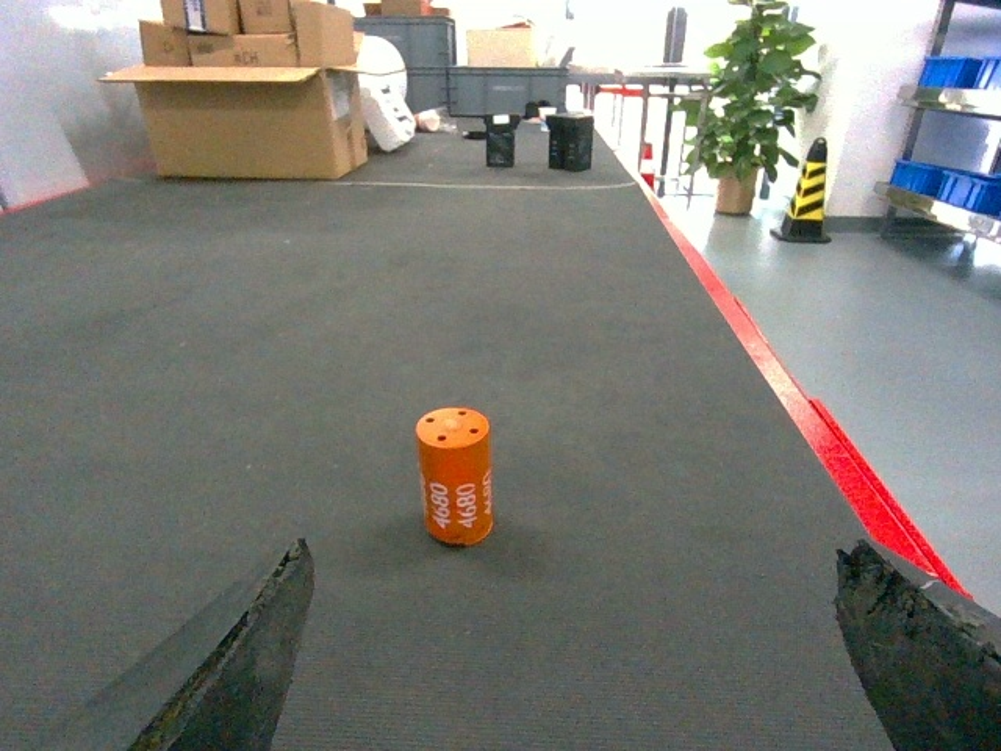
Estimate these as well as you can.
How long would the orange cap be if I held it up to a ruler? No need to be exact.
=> 9 cm, roughly.
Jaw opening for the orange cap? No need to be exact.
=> The orange cap: about 4 cm.
